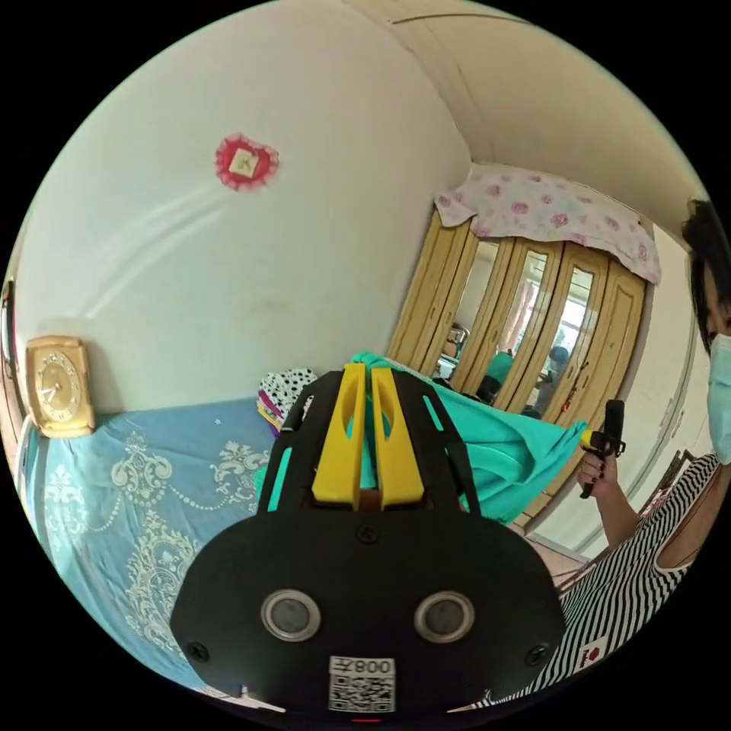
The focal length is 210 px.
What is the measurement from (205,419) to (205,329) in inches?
15.43

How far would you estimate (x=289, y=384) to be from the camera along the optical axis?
0.957m

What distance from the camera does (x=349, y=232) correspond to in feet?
3.461

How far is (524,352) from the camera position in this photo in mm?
1221

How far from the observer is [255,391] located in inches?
41.23

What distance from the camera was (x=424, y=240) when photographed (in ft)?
5.060

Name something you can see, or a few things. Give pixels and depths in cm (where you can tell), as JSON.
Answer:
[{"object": "wall", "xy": [175, 251]}, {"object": "blue green long sleeve", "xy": [502, 449]}, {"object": "wardrobe", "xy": [525, 320], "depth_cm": 120.3}, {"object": "red ornament", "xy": [245, 161]}]

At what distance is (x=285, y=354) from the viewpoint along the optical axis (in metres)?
1.116

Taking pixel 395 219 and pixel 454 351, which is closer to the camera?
pixel 395 219

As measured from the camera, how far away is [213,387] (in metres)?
0.852

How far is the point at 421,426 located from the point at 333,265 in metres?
1.194

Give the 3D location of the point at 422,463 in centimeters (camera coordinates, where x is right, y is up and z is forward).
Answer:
(1.8, -3.2, 7.0)

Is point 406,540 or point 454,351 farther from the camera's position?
point 454,351

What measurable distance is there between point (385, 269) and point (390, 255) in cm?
10.4

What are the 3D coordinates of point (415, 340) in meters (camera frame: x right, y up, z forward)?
(0.359, 0.241, 1.696)

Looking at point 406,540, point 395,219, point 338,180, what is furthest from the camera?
point 395,219

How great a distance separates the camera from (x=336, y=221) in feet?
3.157

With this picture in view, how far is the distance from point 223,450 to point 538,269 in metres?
2.024
